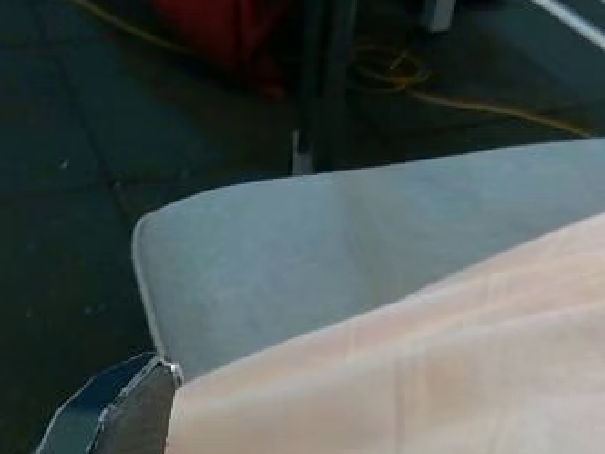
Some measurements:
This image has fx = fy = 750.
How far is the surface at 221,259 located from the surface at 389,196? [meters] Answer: 0.148 m
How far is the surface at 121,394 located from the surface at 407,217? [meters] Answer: 0.485 m
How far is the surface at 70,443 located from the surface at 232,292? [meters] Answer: 0.413 m
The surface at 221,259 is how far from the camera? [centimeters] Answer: 51.7 cm
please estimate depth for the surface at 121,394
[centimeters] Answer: 8.8 cm
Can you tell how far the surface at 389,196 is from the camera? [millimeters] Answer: 586 mm
